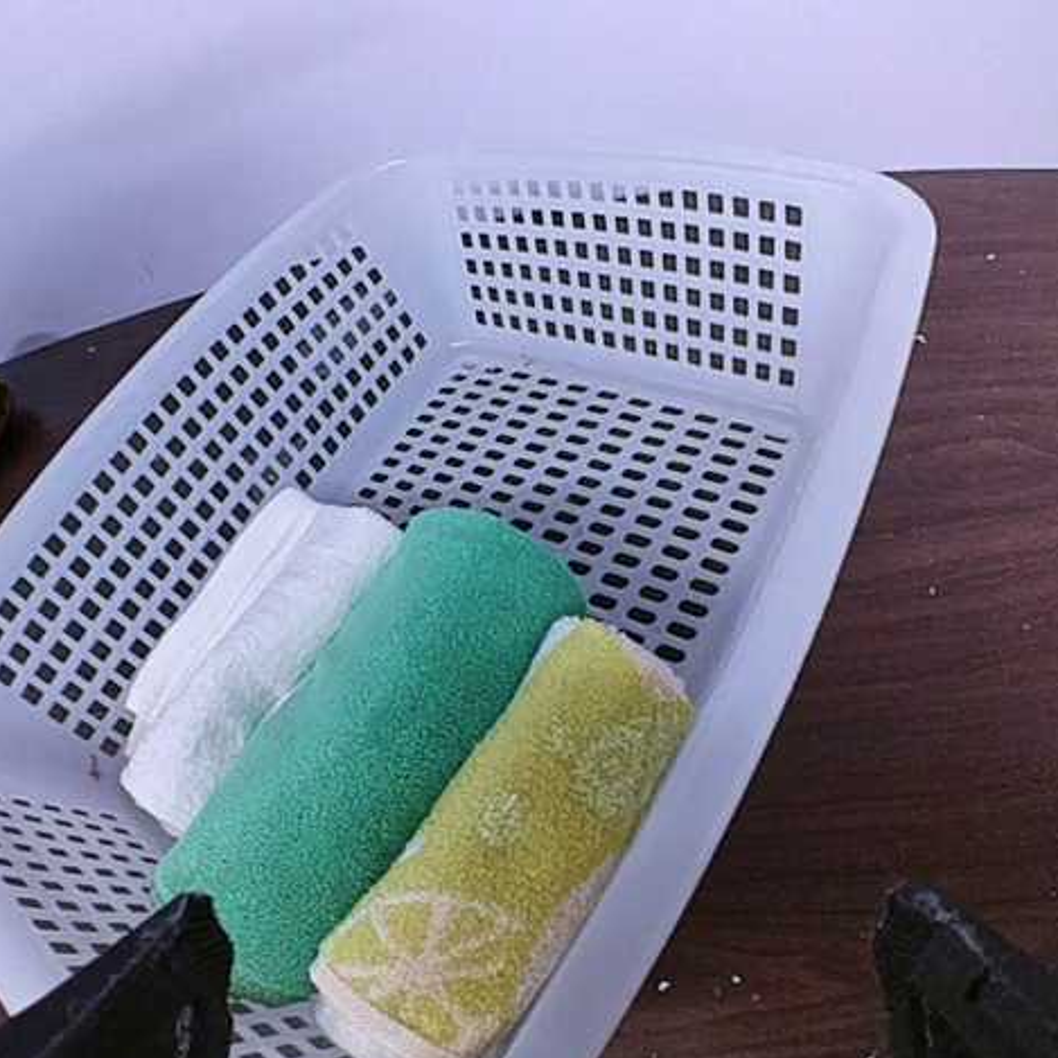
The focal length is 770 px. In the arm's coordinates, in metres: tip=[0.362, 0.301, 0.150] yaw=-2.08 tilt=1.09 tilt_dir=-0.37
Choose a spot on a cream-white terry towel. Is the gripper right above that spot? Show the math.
Cream-white terry towel: pixel (244, 675)
Going straight down, the gripper lands at: (610, 969)
Error right in the picture ≈ -0.125 m
Error up in the picture ≈ 0.097 m
Picture right, in the arm's axes = (cos(yaw), sin(yaw)) = (cos(-2.08), sin(-2.08)) = (-0.487, -0.873)
Picture up, in the arm's axes = (-sin(yaw), cos(yaw)) = (0.873, -0.487)
Move = error right · picture right + error up · picture up = -0.125 · (-0.487, -0.873) + 0.097 · (0.873, -0.487) = (0.146, 0.062) m
Goal = tip + move = (0.362, 0.301) + (0.146, 0.062) = (0.508, 0.363) m
Distance to move = √(0.146² + 0.062²) = 0.159 m
Lined up (within 0.02 m)? 0.159 ≥ 0.02, so no
